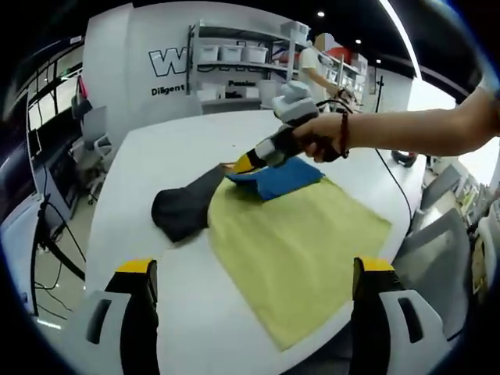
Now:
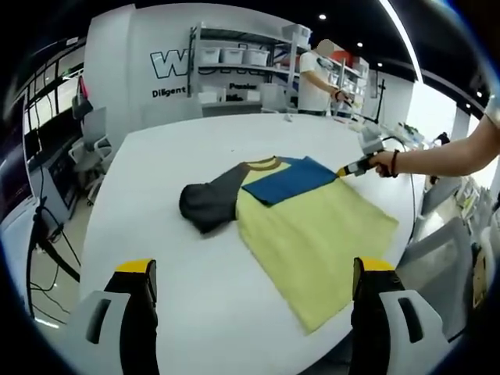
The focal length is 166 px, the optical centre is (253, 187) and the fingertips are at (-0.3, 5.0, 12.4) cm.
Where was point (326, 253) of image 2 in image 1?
[311, 259]
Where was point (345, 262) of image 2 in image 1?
[332, 270]
